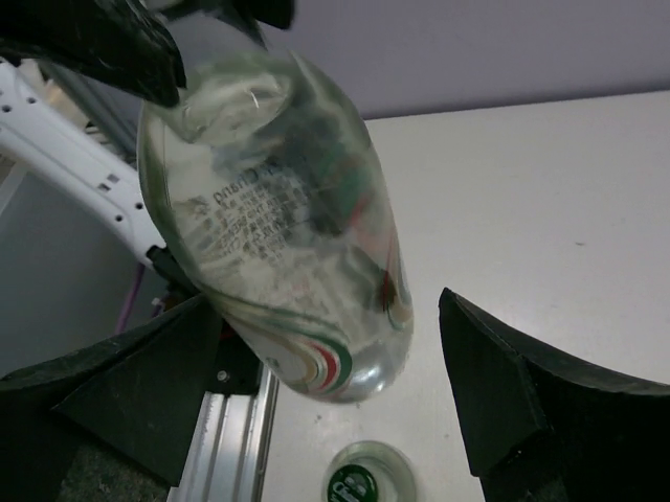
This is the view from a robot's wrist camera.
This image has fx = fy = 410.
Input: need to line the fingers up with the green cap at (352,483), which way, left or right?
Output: right
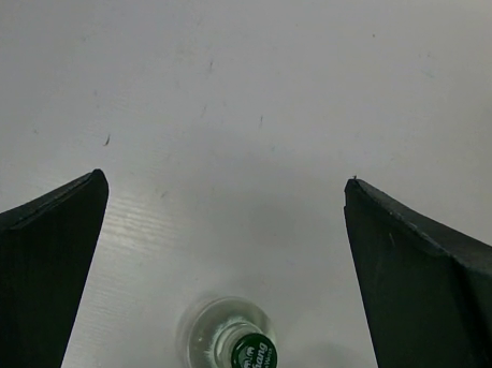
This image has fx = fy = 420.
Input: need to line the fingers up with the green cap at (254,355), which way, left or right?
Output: right
